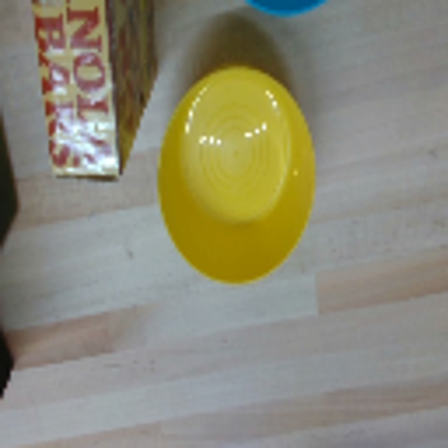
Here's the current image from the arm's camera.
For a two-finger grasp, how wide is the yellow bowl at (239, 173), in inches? About 4.4 in
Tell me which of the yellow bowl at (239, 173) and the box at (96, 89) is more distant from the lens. The yellow bowl
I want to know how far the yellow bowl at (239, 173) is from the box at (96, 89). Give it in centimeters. About 16.0 cm
